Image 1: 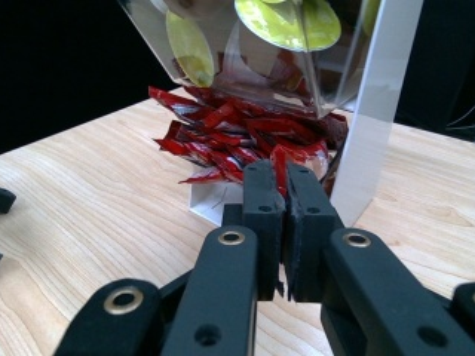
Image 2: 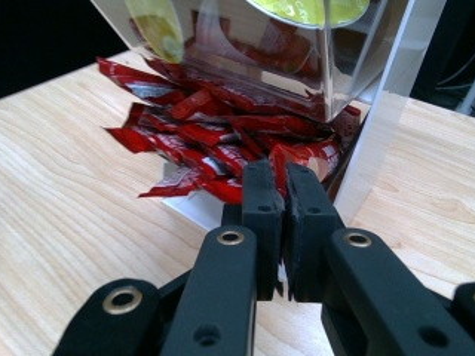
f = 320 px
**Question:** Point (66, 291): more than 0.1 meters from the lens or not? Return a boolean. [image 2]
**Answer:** true

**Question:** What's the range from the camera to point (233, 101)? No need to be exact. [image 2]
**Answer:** around 0.14 meters

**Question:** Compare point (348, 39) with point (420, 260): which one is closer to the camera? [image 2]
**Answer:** point (348, 39)

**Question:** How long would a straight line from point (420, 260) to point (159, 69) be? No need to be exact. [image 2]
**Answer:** around 0.22 meters

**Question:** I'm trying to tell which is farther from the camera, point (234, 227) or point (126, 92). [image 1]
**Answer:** point (126, 92)

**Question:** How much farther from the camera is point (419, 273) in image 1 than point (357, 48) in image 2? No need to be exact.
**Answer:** 0.11 meters

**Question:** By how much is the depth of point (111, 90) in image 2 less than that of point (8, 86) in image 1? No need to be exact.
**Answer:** 0.39 meters

